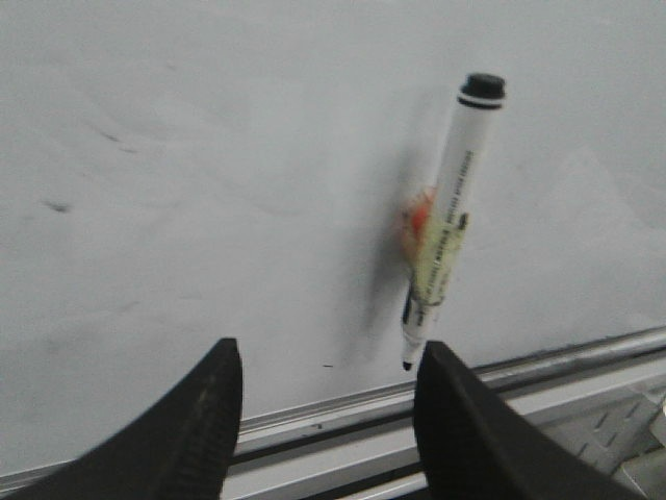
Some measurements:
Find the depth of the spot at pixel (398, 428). Somewhere near 296 millimetres.
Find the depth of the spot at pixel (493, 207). Somewhere near 227 millimetres.
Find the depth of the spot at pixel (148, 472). Somewhere near 65 millimetres.
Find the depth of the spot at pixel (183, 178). Somewhere near 162 millimetres.
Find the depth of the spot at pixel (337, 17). Somewhere near 153 millimetres.
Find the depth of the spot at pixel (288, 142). Somewhere near 168 millimetres.
